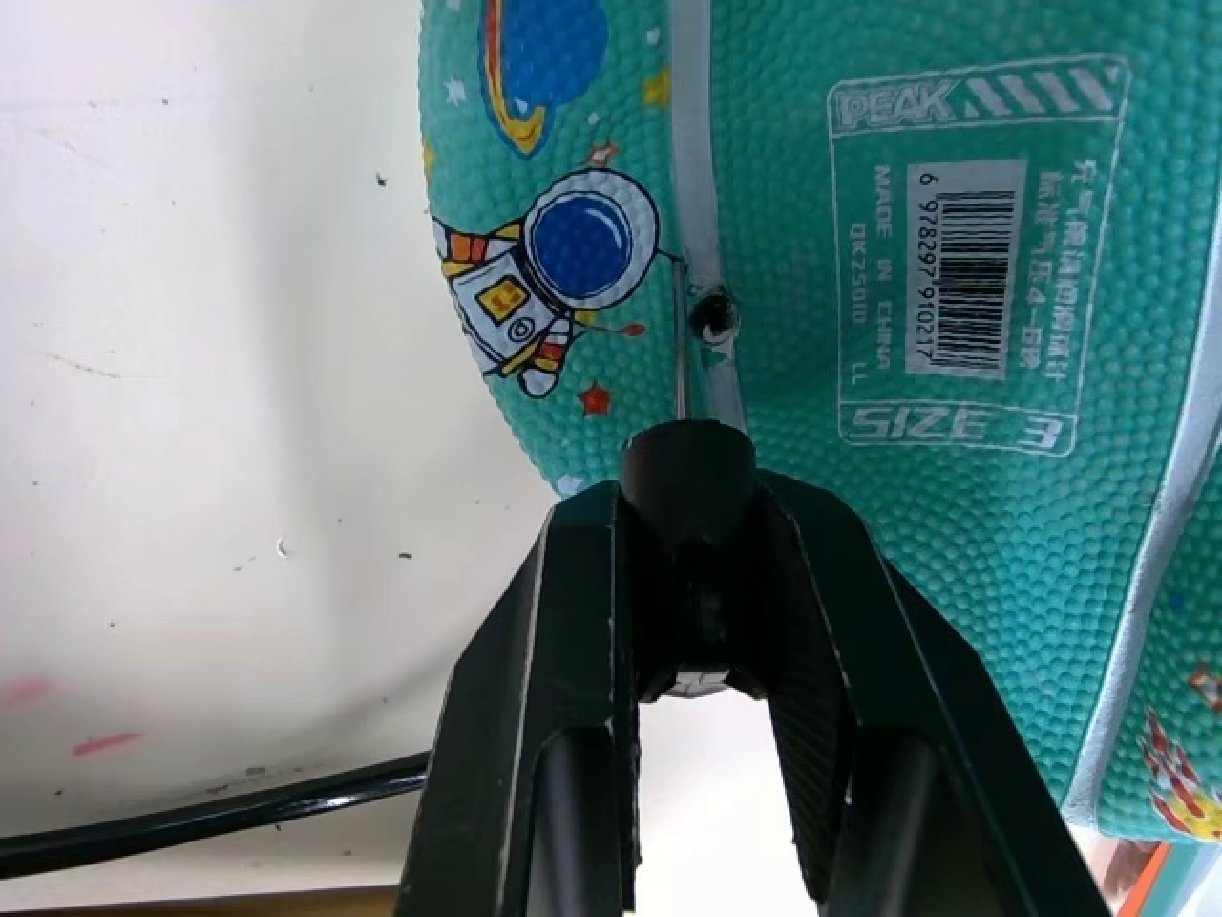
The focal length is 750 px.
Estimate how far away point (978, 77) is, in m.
0.084
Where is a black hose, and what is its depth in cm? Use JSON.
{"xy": [65, 849], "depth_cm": 15.0}
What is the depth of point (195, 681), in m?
0.150
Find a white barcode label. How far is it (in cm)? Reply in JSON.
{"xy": [965, 205], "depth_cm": 9.2}
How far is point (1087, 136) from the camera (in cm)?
8.2
